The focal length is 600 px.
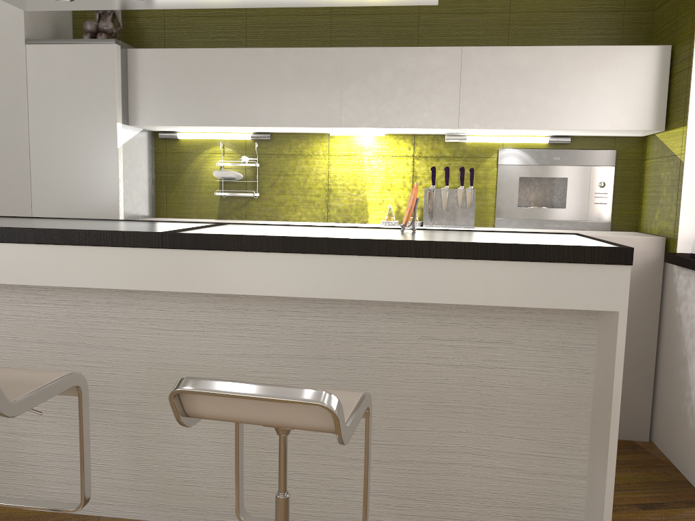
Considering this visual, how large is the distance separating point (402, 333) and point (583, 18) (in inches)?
94.0

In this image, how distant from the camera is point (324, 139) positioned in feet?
12.1

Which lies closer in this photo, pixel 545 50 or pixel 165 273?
pixel 165 273

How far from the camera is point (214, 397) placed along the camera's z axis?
1.37 metres

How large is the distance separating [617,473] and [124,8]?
297 cm

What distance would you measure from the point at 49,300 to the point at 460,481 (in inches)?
65.5

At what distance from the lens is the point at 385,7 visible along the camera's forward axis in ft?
11.7

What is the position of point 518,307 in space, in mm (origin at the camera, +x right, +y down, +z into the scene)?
(584, 161, 2059)

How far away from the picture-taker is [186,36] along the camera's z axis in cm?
372

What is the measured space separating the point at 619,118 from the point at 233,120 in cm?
208

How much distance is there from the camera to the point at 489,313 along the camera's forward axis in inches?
81.7

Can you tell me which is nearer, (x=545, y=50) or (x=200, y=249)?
(x=200, y=249)

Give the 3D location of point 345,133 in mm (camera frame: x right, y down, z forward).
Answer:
(-14, -771, 3648)

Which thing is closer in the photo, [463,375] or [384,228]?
[463,375]

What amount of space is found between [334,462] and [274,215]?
1919 mm

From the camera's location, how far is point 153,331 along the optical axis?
223 centimetres

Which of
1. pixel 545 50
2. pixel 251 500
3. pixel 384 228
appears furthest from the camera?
pixel 545 50

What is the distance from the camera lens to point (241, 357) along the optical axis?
220 cm

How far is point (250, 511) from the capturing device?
2267 millimetres

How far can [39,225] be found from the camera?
2.23m

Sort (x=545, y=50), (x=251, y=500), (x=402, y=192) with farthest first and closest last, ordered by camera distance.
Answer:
(x=402, y=192) > (x=545, y=50) > (x=251, y=500)

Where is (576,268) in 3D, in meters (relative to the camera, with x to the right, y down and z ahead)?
(0.69, 0.02, 1.82)

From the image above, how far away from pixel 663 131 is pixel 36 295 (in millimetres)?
3097
